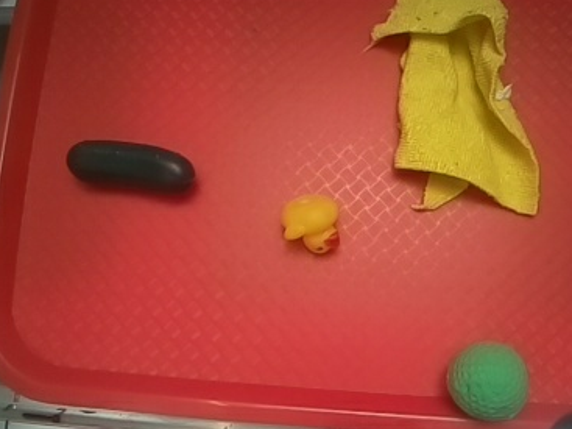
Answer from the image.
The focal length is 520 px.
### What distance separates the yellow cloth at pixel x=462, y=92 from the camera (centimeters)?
30.5 centimetres or so.

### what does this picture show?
a rubber duck, a yellow cloth, a green textured ball and a dark cucumber-shaped object are spread out on a red tray.

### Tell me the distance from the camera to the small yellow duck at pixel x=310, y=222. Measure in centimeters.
The depth is 28.8 centimetres.

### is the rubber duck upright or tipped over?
it looks tipped over on its side.

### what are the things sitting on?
a red plastic tray

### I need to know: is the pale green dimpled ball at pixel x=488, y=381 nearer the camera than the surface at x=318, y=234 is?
yes

